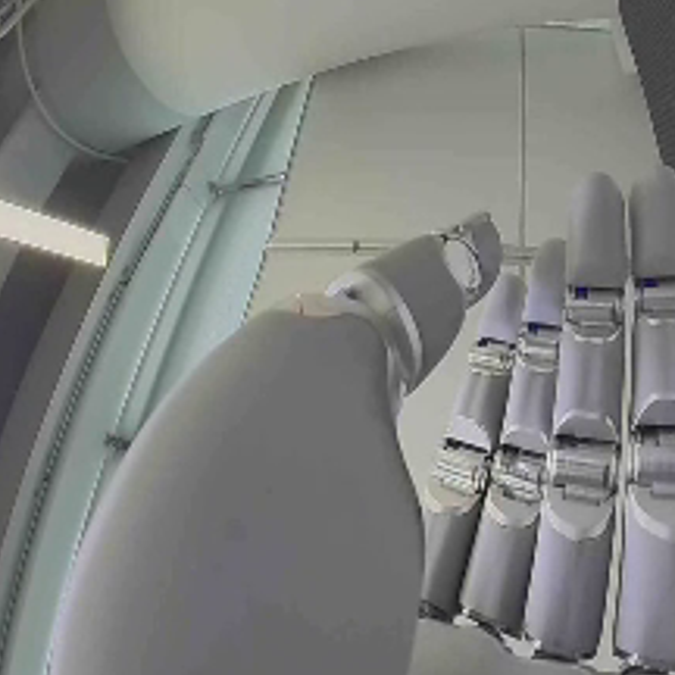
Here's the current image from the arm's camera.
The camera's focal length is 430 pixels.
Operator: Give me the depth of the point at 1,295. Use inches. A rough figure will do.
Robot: 59 in
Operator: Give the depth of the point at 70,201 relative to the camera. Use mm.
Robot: 1685 mm
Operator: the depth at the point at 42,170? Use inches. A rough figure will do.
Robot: 61 in
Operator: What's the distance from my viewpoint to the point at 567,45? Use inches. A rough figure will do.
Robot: 54 in
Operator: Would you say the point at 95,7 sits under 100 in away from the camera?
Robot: yes
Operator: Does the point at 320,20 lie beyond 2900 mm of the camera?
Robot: no
